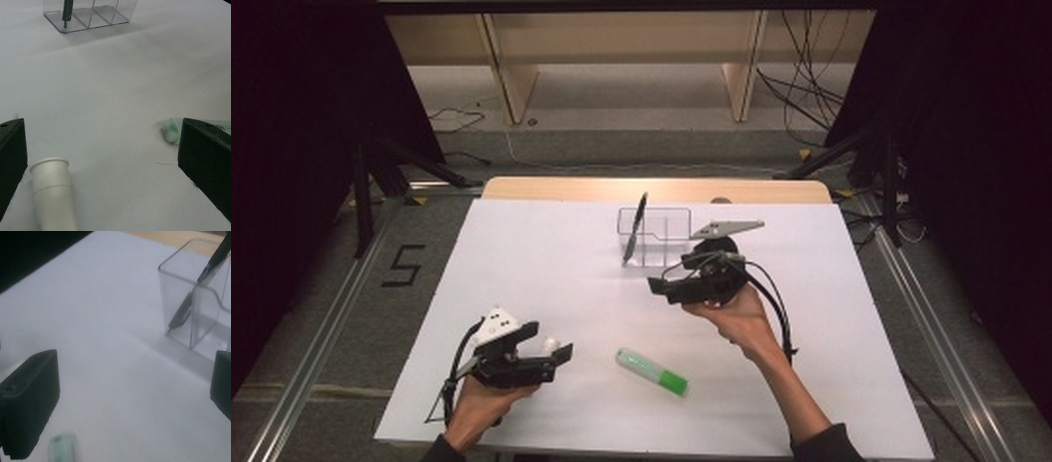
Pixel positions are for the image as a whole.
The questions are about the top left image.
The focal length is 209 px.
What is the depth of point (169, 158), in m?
0.18
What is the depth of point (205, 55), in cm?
31.1
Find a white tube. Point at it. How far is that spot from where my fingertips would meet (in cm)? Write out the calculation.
Where the fingertips would meet: at (105, 127), depth ~ 11.2 cm
White tube: at (53, 193), depth ~ 12.2 cm
Forward = object depth - fingertip depth = 12.2 - 11.2 = 1.0 cm
Right of the fingertips ~ -3.0 cm
Down from the fingertips ~ 3.9 cm
Distance = sqrt(forward**2 + right**2 + down**2) = sqrt(1.0**2 + (-3.0)**2 + 3.9**2) = 5.0 cm
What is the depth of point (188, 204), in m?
0.16
